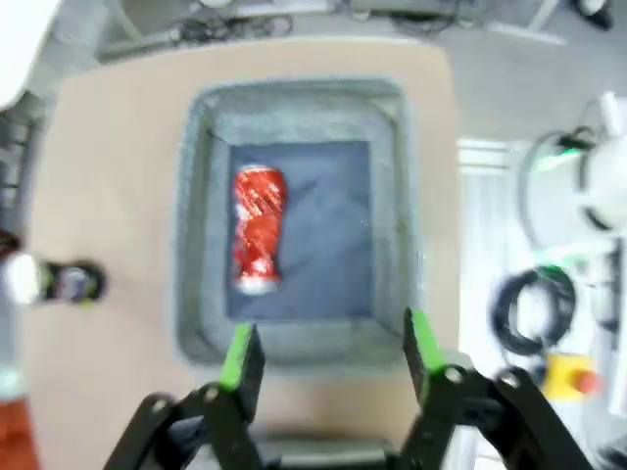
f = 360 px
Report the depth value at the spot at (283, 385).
The spot at (283, 385) sits about 36.7 centimeters away.
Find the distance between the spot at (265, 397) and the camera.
Around 36.5 centimeters.
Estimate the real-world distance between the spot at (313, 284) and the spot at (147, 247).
Around 20.3 centimeters.
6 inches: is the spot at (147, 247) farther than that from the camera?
yes
